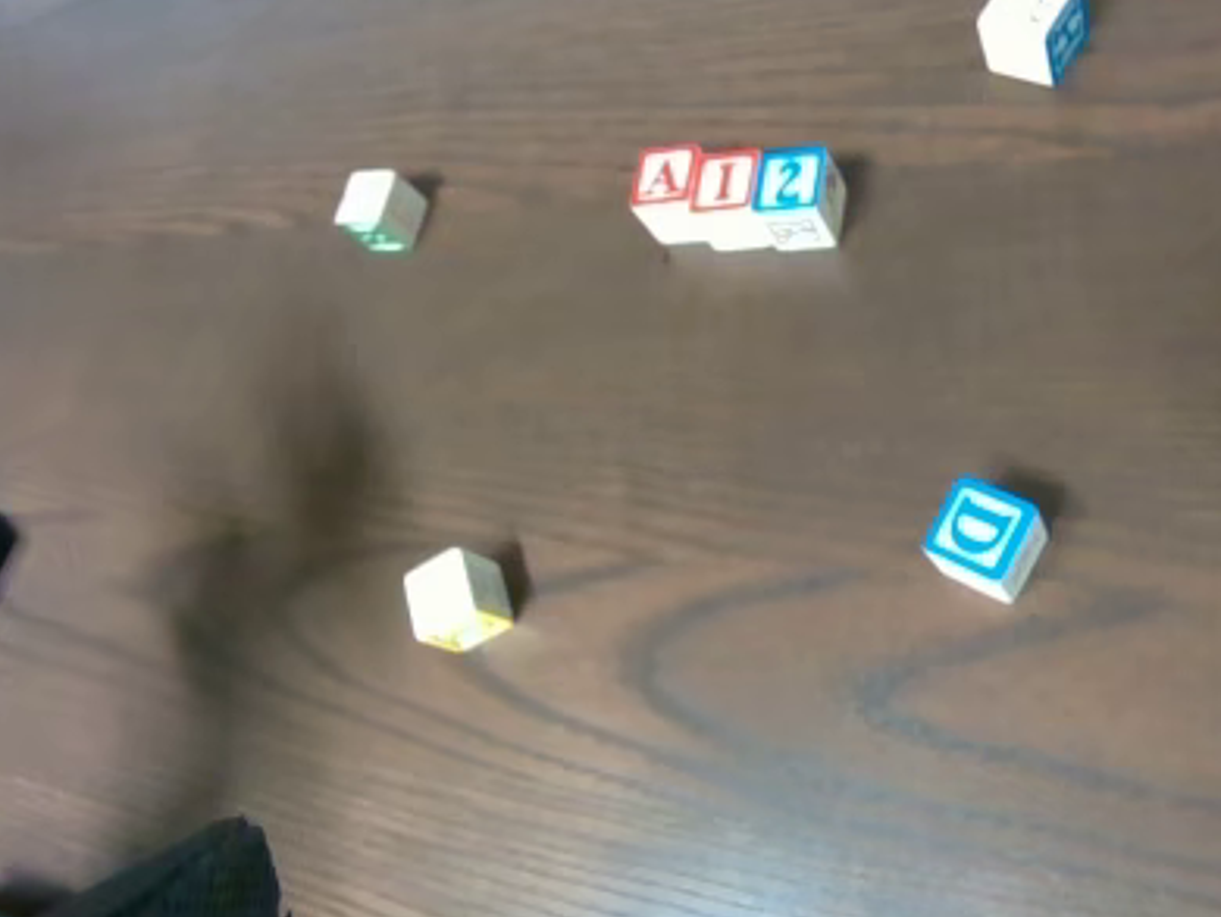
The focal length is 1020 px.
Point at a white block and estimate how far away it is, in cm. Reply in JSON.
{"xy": [803, 189], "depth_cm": 41.2}
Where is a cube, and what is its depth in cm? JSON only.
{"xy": [383, 211], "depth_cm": 51.5}
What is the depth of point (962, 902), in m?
0.335
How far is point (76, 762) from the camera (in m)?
0.519
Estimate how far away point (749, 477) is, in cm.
41.7
